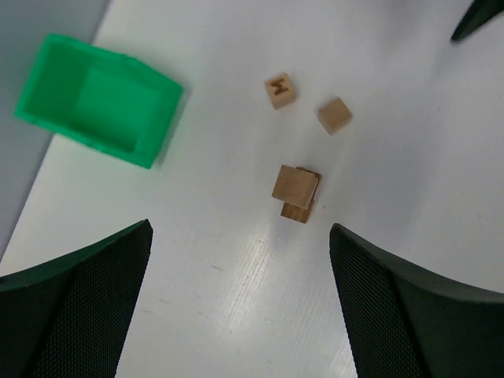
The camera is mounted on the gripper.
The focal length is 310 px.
**Question:** Distance of the wood block located at x=279, y=87 from the lens? [millimeters] Just the number.
**Answer:** 387

**Question:** Hey, how wide's the green bin? [millimeters] Just the number.
**Answer:** 118

**Question:** Is the wood block located at x=279, y=87 more than 10 mm wide, edge to edge?
**Answer:** Yep

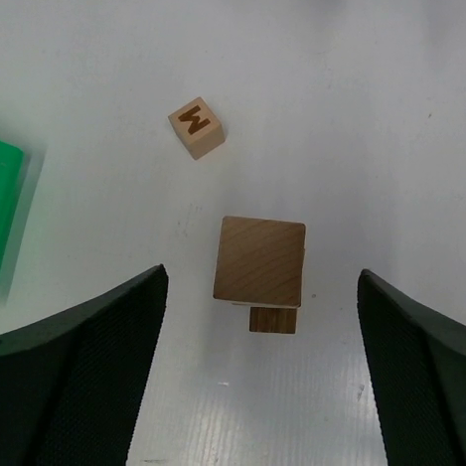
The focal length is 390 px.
**Question:** Distance of the wood block located at x=199, y=128 from the lens? [millimeters] Just the number.
**Answer:** 291

